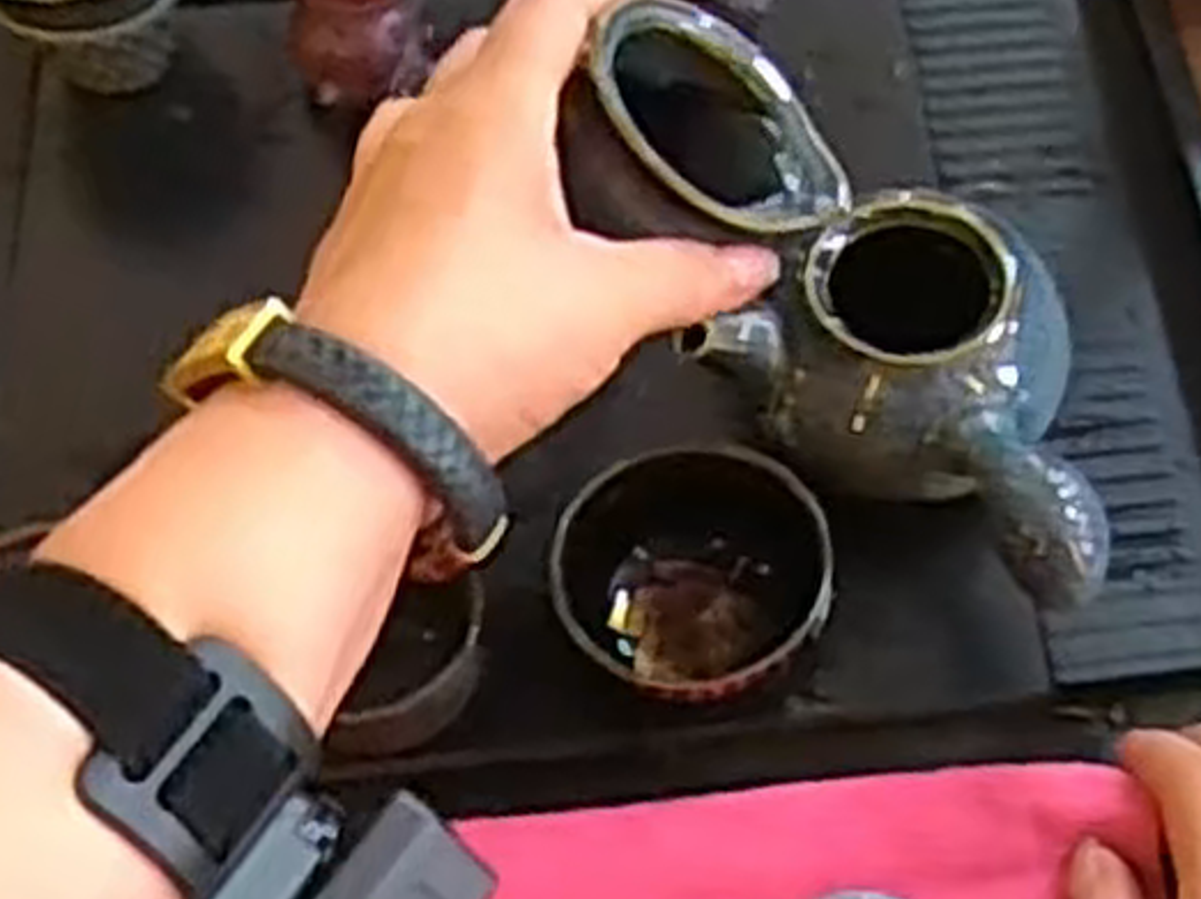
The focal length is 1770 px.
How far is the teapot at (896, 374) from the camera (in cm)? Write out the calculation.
Endpoints: (786, 253), (1104, 579)
True span ≈ 12.9 cm
Span in the image = √((1104 - 786)² + (579 - 253)²) = 455 px
Depth = focal length · true span / span in the image = 1770 · 12.9 / 455 = 50.2 cm
